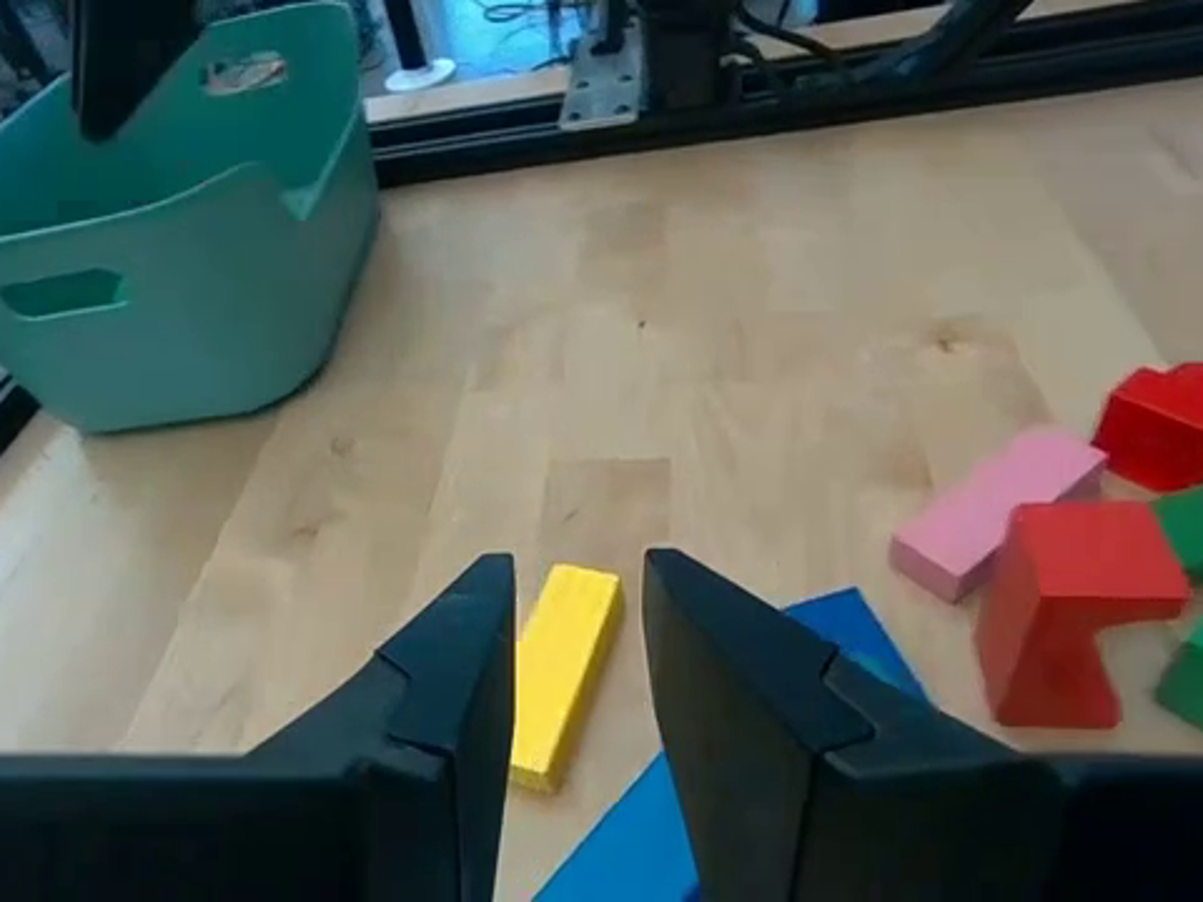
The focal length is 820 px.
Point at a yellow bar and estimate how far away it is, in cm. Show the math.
Pixel: (567, 662)
Endpoints: (512, 788), (591, 568)
Size in the image = sqrt((591 - 512)^2 + (788 - 568)^2) = 234 px
True size ≈ 7.4 cm
Depth = focal length * true size / size in the image = 820 * 7.4 / 234 = 25.9 cm
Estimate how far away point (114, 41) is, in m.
0.34
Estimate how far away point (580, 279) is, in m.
0.43
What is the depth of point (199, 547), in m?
0.35
